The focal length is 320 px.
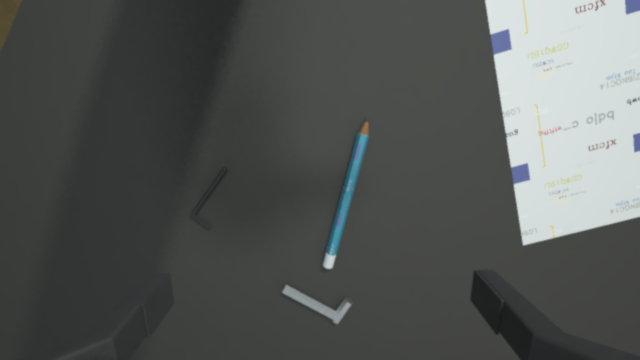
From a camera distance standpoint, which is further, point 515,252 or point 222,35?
point 515,252

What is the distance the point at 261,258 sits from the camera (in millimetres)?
312

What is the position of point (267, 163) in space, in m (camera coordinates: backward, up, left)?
(-0.289, 0.015, 0.048)

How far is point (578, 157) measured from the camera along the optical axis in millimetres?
281

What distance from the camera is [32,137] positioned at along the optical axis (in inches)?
11.34

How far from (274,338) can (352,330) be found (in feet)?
0.272

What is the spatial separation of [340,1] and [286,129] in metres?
0.113

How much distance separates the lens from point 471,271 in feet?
1.019

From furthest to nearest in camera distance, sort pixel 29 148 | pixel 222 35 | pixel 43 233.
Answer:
pixel 43 233 → pixel 29 148 → pixel 222 35

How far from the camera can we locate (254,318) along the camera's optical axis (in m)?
0.329

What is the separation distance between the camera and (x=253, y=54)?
26.6cm

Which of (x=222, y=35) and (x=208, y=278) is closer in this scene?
(x=222, y=35)

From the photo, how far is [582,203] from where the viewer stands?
0.954ft

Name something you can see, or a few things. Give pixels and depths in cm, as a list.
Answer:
- pencil (346, 195): 28.5 cm
- hex key (318, 305): 31.6 cm

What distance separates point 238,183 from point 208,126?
5.8cm

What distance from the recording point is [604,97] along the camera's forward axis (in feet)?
0.879

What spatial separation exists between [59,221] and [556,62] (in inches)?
18.63

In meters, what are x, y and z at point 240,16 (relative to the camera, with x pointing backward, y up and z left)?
(-0.259, 0.134, 0.065)
